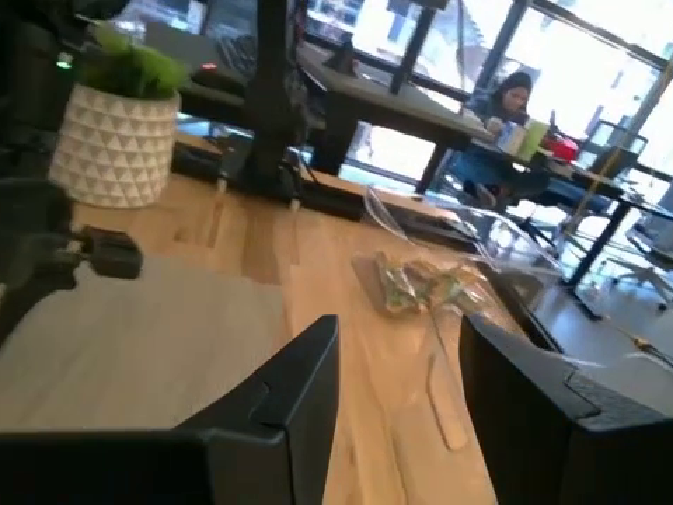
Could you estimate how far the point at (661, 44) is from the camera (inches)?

It's roughly 134 in from the lens.

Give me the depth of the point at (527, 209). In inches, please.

Roughly 141 in from the viewpoint.

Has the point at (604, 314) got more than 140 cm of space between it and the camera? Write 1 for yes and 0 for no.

1

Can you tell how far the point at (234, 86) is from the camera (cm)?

Roughly 82 cm from the viewpoint.

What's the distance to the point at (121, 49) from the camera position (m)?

About 0.47 m from the camera.

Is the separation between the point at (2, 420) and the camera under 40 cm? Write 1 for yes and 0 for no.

1

